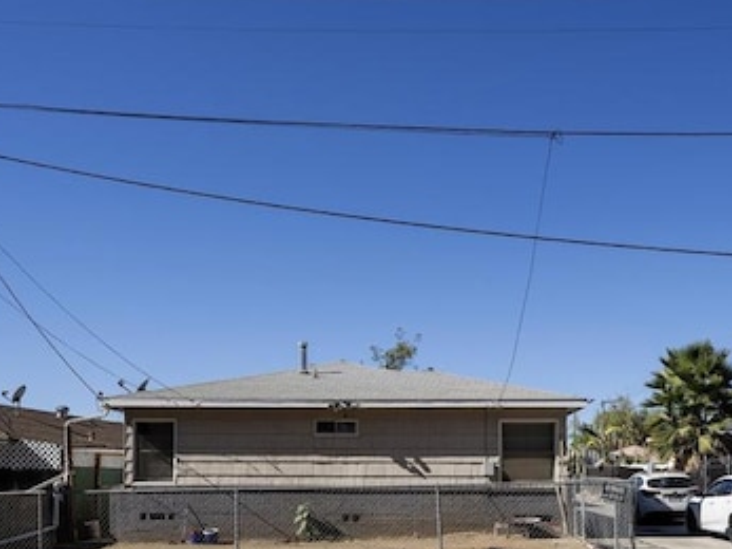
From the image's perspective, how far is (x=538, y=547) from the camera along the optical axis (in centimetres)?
1865

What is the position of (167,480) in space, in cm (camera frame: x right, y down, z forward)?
(-425, 444, 2330)

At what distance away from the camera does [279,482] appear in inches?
907

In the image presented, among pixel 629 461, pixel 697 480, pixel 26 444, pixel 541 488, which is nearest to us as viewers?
pixel 541 488

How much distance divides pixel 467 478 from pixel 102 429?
25.1 metres

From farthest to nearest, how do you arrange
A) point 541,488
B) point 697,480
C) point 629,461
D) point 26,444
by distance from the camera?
point 629,461 > point 697,480 > point 26,444 > point 541,488

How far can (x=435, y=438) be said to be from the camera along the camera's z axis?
22950mm

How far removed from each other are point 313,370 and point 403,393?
4.43m

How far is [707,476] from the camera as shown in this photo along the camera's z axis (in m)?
35.9

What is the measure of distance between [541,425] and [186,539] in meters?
7.79

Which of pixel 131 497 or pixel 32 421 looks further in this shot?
pixel 32 421

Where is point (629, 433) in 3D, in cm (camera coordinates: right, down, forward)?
(1878, 1137, 7483)

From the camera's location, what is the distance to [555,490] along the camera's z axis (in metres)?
21.9

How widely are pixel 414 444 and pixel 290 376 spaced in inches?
164

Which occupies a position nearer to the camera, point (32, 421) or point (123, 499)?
point (123, 499)

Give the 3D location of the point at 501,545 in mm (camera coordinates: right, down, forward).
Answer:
(2452, 4923, 19182)

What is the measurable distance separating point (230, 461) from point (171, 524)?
5.91 ft

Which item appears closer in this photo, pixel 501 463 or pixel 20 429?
pixel 501 463

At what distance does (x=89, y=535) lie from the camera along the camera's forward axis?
74.6 feet

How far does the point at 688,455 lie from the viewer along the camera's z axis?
1678 inches

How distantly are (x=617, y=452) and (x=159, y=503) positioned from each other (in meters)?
58.6

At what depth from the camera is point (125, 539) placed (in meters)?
22.3

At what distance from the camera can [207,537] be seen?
21547mm
